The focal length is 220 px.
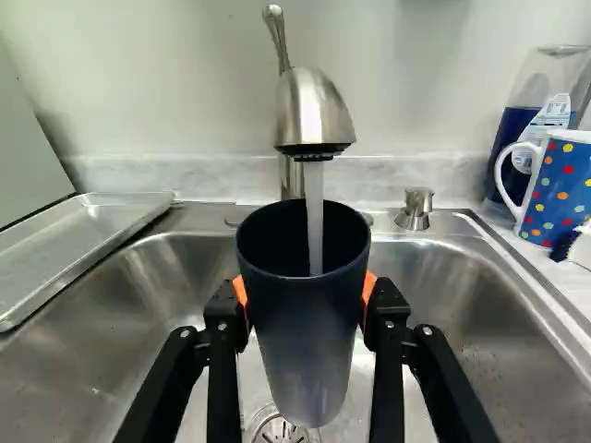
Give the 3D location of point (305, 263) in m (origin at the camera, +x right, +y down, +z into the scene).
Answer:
(0.001, 0.026, 0.181)

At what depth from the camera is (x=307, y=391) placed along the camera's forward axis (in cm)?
14.1

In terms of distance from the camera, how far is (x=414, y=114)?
0.38 metres

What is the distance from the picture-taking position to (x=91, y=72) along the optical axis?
0.39 meters

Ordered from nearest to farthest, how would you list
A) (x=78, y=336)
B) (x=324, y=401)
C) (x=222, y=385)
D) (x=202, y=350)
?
(x=222, y=385)
(x=202, y=350)
(x=324, y=401)
(x=78, y=336)

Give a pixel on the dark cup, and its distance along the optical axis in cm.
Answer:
(303,346), 11.6 cm

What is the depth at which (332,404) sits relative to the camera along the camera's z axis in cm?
16.0

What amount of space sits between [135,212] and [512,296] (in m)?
0.61

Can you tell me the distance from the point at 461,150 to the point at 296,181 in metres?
0.31

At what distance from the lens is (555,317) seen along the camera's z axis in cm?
21.5

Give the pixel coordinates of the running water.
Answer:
(315, 217)

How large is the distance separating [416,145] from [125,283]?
1.778ft

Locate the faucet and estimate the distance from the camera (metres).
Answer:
[309, 109], 0.117 metres

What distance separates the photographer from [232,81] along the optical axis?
1.256 ft

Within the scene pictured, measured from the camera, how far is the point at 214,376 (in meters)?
0.10

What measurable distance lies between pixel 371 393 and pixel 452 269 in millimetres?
225

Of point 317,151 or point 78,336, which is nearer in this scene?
point 317,151

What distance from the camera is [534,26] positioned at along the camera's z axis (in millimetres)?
298

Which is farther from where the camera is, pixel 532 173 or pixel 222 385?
pixel 532 173

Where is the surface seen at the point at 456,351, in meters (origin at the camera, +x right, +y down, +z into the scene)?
(0.234, 0.183, 0.333)
